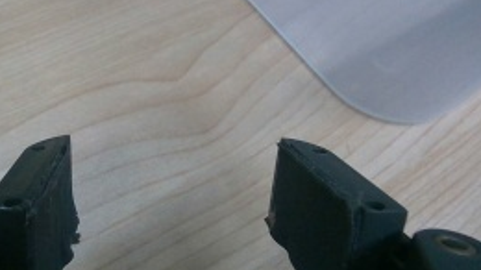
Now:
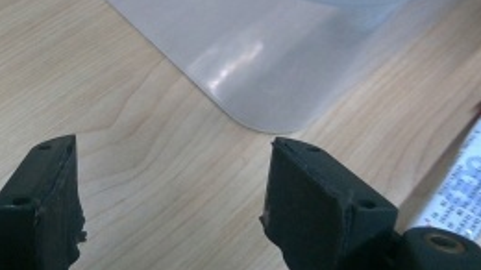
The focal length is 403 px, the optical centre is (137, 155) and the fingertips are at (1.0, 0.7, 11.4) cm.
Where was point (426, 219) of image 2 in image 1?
out of view
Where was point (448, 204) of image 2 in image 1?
out of view
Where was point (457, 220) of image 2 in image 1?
out of view
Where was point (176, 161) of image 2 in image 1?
[259, 135]
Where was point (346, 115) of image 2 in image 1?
out of view
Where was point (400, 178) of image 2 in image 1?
out of view
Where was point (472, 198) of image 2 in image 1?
out of view
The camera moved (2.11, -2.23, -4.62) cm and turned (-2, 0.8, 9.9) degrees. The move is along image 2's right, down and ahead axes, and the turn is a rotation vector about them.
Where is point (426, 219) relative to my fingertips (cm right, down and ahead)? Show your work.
Match in image 1: out of view, so can't triangulate
Estimated depth ~ 15.9 cm
Right of the camera ~ 11.6 cm
Down from the camera ~ 2.6 cm
Offset = (right, down, depth) - fingertips = (11.6, 2.6, 15.9) - (1.0, 0.7, 11.4) = (10.6, 1.9, 4.5) cm
Between the fingers? no
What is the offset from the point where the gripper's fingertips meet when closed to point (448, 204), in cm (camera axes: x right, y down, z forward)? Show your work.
Match in image 1: out of view, so can't triangulate
Estimated depth ~ 16.1 cm
Right of the camera ~ 12.6 cm
Down from the camera ~ 2.0 cm
Offset = (right, down, depth) - fingertips = (12.6, 2.0, 16.1) - (1.0, 0.7, 11.4) = (11.6, 1.3, 4.7) cm
Between the fingers? no
